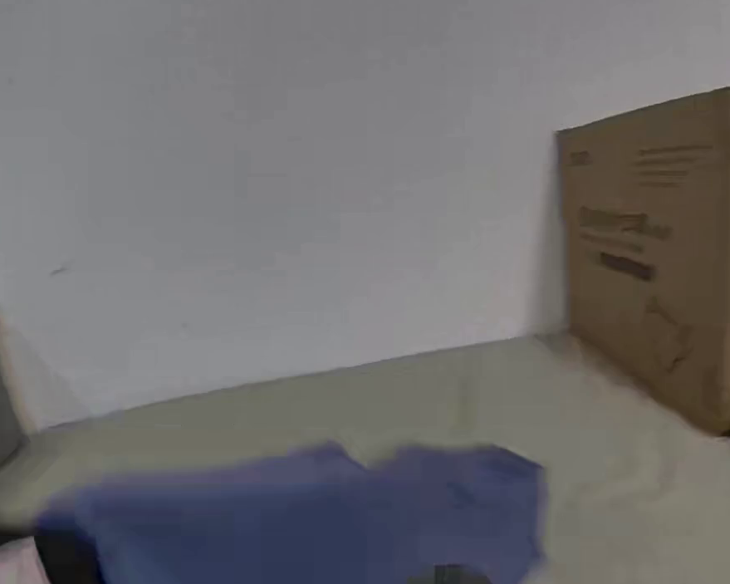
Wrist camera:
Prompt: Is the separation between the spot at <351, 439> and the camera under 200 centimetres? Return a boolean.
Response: true

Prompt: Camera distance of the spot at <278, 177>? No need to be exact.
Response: Judging by eye, the spot at <278, 177> is 106 centimetres from the camera.

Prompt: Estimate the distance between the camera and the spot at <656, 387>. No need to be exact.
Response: The distance from the camera to the spot at <656, 387> comes out to 70 centimetres.

